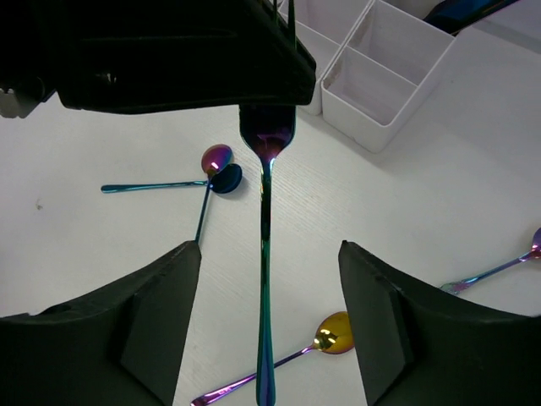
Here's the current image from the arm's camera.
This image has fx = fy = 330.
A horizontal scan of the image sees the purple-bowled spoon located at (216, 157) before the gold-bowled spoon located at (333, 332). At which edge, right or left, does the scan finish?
Right.

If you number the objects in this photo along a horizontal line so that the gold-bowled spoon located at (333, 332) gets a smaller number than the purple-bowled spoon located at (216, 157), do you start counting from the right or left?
Right.

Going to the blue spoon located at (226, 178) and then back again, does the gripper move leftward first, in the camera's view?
Yes.

